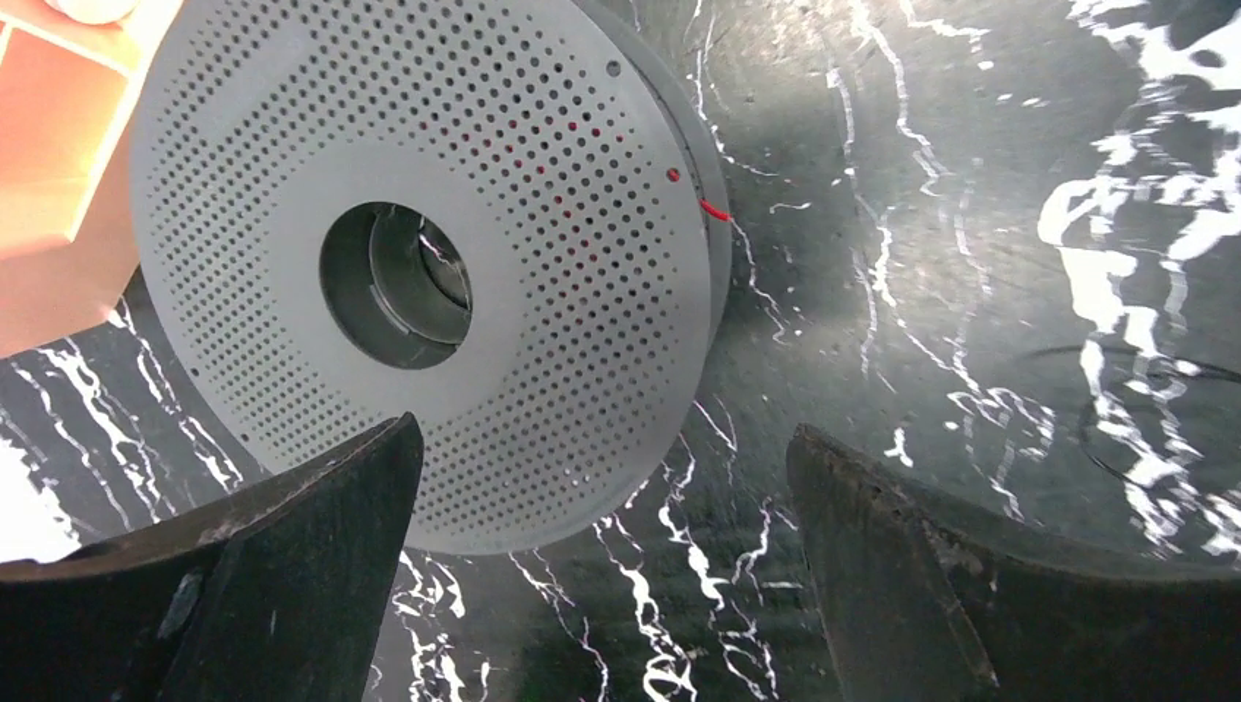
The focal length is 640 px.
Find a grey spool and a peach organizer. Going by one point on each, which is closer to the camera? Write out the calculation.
Grey spool: at (350, 125), depth ≈ 18.0 cm
Peach organizer: at (75, 65), depth ≈ 22.6 cm
Compare the depths: 18.0 < 22.6
Answer: grey spool
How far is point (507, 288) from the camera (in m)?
0.19
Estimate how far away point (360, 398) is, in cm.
21.6
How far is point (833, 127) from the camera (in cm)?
20.8
